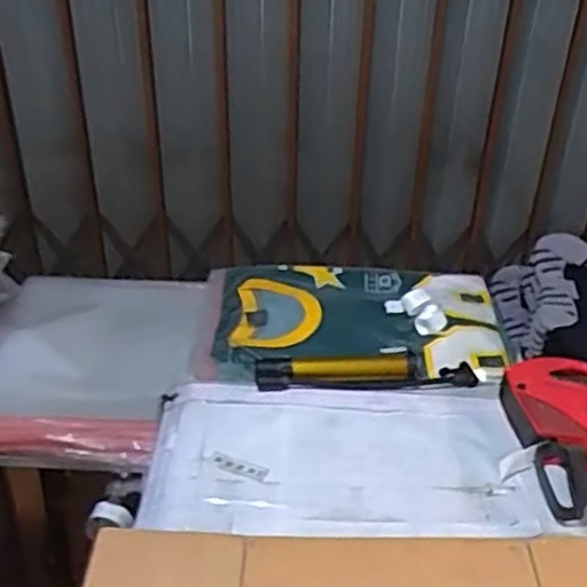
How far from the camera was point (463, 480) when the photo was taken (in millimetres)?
776

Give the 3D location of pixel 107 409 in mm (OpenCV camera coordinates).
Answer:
(-237, 151, 1032)

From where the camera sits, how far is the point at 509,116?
6.681 feet

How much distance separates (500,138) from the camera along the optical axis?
2.058m

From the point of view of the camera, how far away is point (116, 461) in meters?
0.936

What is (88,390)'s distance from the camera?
1.047 m

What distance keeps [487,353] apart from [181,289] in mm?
554

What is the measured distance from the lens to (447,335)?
0.992m

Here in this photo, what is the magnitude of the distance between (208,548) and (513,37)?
5.361ft

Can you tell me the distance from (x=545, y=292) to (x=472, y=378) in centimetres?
18.3

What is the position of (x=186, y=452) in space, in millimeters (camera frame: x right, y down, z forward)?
(-107, 160, 797)

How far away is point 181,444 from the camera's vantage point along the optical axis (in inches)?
31.80

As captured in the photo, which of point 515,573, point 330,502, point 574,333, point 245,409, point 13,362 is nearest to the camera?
point 515,573

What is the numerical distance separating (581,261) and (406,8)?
44.24 inches

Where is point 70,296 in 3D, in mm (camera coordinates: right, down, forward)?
(-337, 8, 1250)

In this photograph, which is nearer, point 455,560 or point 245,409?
point 455,560

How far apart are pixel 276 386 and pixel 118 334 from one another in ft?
1.347

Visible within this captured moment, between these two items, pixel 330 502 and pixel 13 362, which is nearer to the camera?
pixel 330 502

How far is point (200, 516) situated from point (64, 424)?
0.914 ft

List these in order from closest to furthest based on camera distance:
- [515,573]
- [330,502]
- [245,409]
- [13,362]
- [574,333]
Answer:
[515,573]
[330,502]
[245,409]
[574,333]
[13,362]

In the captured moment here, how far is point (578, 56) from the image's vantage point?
6.460ft

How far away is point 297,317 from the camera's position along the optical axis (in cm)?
103.9

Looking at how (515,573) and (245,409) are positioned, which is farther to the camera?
(245,409)
